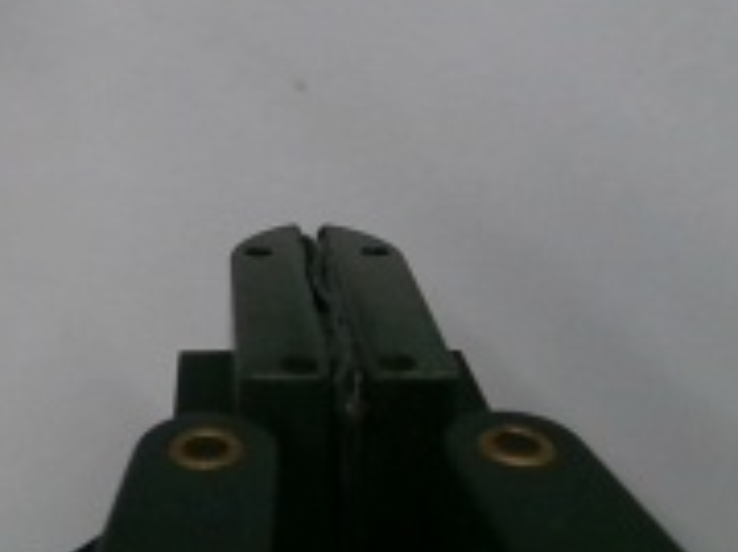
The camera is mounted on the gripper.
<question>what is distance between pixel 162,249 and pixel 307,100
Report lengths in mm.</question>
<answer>41mm.</answer>
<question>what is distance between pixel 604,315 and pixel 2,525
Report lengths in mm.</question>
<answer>107mm.</answer>
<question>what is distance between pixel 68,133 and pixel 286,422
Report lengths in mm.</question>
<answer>114mm.</answer>
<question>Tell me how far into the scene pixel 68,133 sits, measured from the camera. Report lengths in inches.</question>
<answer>6.7in.</answer>
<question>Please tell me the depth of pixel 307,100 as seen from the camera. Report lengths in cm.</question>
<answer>17.5cm.</answer>
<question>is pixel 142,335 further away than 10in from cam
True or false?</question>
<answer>False.</answer>
